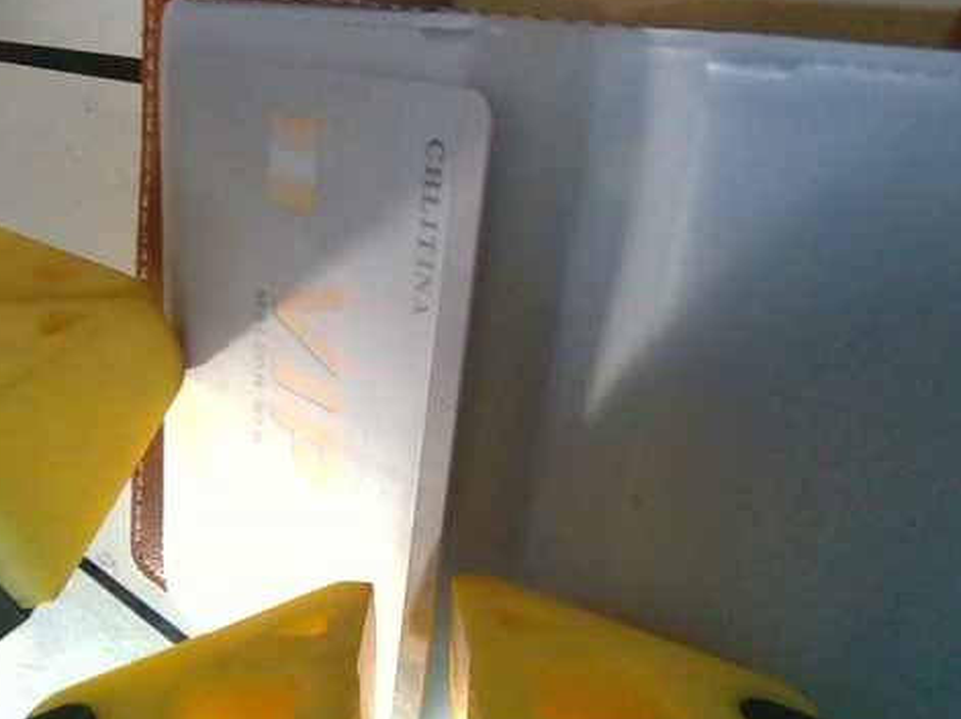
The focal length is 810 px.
tool tip to the pale grey-white VIP credit card - 5.2 centimetres.
hand-cam up/down offset from the gripper's centerline to the brown cover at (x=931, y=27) - Up 6.5 centimetres.
the brown cover L/R of the fingertips - Right.
the brown cover depth - 6.4 centimetres.
